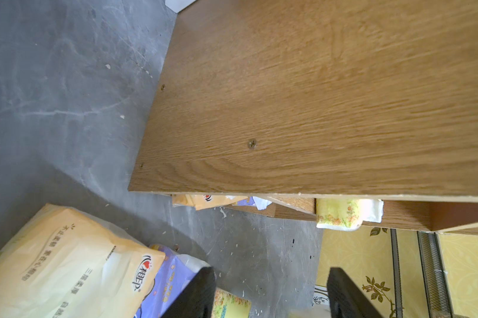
Check whether the lavender plastic-wrapped tissue pack lies right of the TCP. (yes/no)
no
Give the along-axis distance from the fingertip plane to the lavender plastic-wrapped tissue pack.
8.6 cm along the approach axis.
